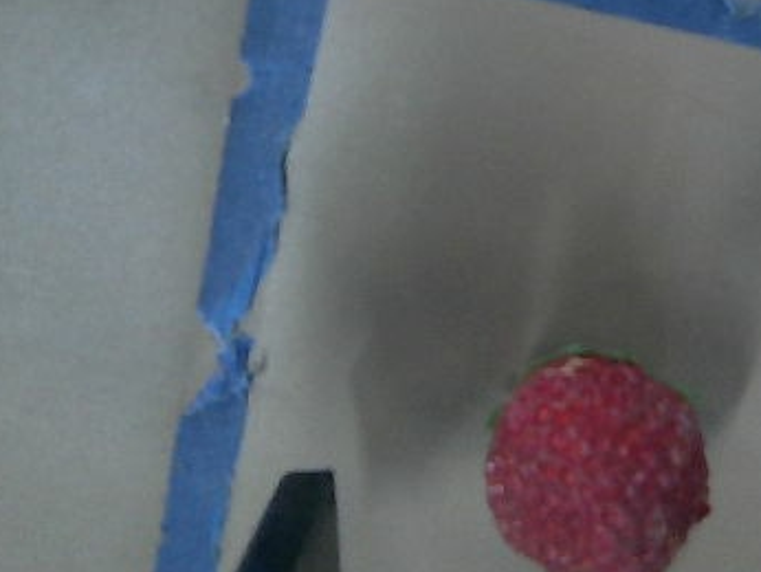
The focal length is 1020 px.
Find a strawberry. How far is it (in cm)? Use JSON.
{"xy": [597, 463], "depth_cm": 12.9}
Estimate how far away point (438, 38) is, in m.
0.135
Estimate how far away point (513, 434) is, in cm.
13.6
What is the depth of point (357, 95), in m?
0.137
